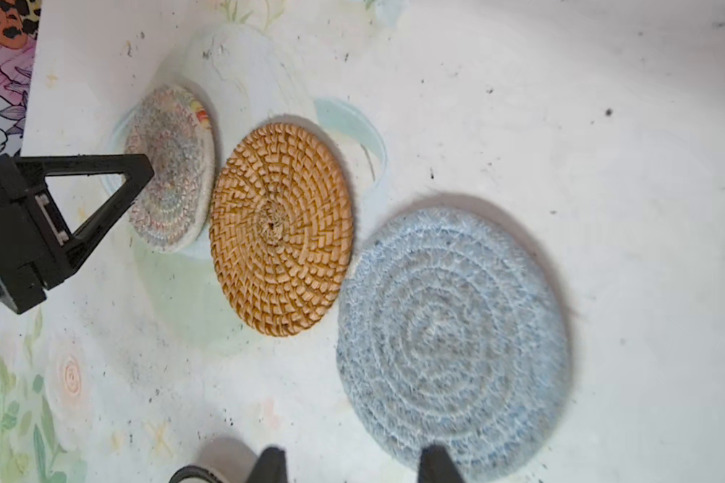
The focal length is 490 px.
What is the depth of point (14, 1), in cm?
50.7
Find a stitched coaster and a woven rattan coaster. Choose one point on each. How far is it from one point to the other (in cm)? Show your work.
Stitched coaster: pixel (169, 126), depth ≈ 32.3 cm
Woven rattan coaster: pixel (280, 204), depth ≈ 26.2 cm
Gap across the image ≈ 9.5 cm
Depth gap = 32.3 - 26.2 = 6.1 cm
Straight-line distance = √(gap across the image² + depth gap²) = √(9.5² + 6.1²) = 11.3 cm
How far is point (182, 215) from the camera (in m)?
0.31
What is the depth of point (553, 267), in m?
0.18
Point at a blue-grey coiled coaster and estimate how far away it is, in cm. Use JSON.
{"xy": [454, 334], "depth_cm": 19.8}
